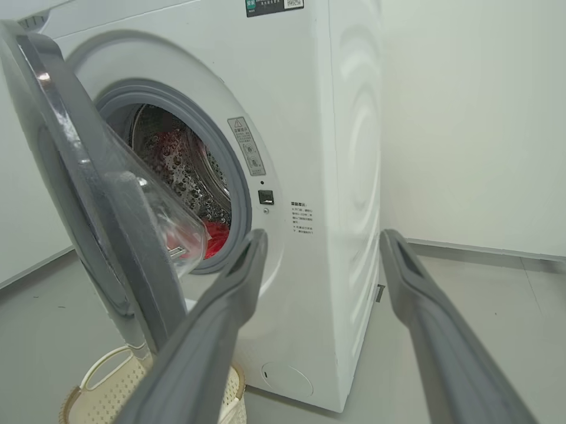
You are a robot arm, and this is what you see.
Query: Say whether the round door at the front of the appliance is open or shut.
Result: The round door is open.
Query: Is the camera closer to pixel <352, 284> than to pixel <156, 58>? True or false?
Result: false
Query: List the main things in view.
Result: Washing machine, laundry, basket, gripper fingers
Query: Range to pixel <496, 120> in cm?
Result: 66.4 cm
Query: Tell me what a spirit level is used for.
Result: A spirit level is used to check whether a surface is perfectly horizontal or vertical.
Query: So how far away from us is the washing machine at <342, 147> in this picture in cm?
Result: 39.8 cm
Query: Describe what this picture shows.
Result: A gripper's two fingers reach toward a white front-loading washing machine with laundry inside and a basket on the floor below it.
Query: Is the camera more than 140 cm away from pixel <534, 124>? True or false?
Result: false
